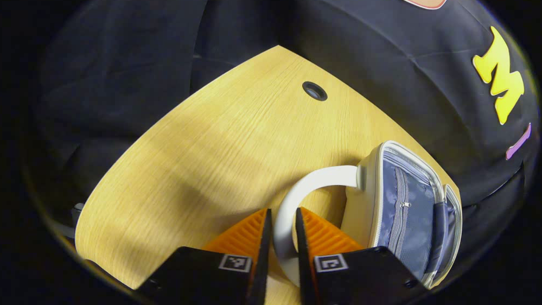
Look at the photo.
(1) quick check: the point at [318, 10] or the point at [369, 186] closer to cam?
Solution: The point at [369, 186].
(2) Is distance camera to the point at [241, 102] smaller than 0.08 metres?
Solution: No.
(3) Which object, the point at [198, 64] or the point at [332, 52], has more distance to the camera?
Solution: The point at [198, 64].
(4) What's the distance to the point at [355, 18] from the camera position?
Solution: 0.226 metres.
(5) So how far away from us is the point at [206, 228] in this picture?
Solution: 0.116 metres.
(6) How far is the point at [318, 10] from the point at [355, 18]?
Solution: 0.085 metres.
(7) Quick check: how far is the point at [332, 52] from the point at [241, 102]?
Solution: 0.292 metres.
